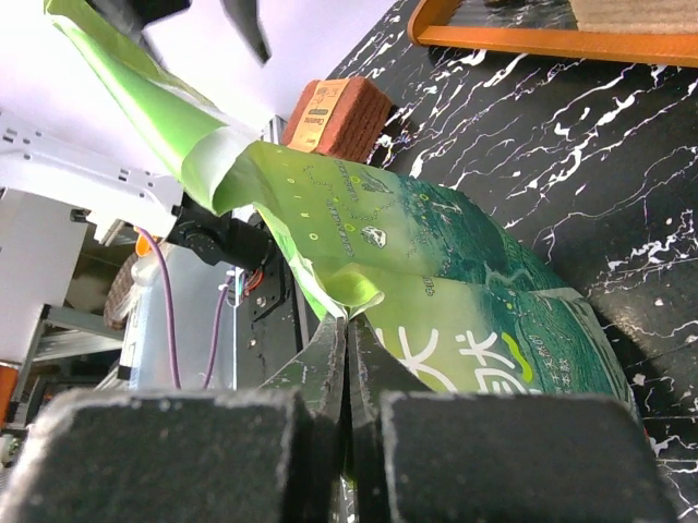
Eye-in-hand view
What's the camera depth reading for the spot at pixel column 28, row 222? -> Approximately 92.0 inches.
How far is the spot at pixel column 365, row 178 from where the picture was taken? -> Approximately 9.5 inches.
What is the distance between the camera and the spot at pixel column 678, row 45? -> Approximately 11.1 inches.
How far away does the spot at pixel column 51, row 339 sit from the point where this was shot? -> Approximately 89.0 inches.
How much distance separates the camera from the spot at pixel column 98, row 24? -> Approximately 6.3 inches.
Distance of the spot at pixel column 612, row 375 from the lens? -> Approximately 7.9 inches.
